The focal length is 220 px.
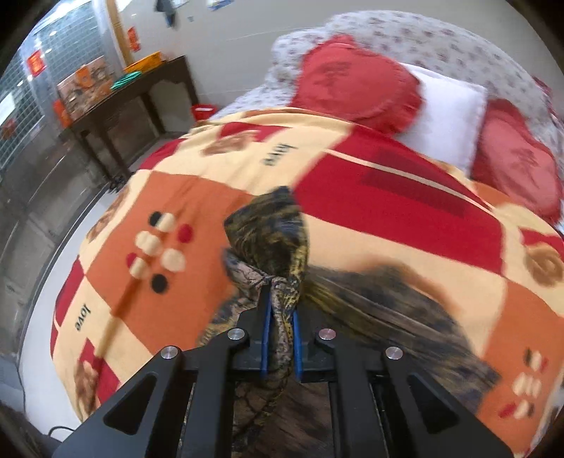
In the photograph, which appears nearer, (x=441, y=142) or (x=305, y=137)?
(x=305, y=137)

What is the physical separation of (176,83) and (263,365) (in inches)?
74.43

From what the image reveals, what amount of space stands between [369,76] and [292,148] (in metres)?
0.348

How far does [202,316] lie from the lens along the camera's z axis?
23.9 cm

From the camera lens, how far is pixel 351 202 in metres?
0.254

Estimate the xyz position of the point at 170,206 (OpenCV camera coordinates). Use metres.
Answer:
(-0.184, -0.047, 0.318)

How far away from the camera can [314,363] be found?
0.066 metres

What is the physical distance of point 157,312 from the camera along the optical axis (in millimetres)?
253

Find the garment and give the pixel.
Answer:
[271, 236]

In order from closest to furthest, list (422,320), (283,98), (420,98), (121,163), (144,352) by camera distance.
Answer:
1. (422,320)
2. (144,352)
3. (420,98)
4. (283,98)
5. (121,163)

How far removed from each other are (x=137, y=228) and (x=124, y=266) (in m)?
0.072

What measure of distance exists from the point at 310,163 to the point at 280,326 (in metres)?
0.260

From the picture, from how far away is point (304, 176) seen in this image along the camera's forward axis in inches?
11.38

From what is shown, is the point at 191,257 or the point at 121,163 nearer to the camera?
the point at 191,257

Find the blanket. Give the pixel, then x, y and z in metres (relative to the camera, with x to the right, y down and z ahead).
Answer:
(388, 211), at (0.126, -0.029, 0.236)

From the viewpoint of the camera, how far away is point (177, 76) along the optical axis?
1.196 meters

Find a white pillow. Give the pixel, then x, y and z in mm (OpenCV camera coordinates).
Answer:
[444,116], at (429, -316, 387)

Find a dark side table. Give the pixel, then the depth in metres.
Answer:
(123, 102), 0.967 metres

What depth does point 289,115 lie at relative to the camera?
1.271ft

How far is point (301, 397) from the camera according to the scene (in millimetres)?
165

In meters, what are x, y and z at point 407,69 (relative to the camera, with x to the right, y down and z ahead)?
(0.324, -0.431, 0.366)
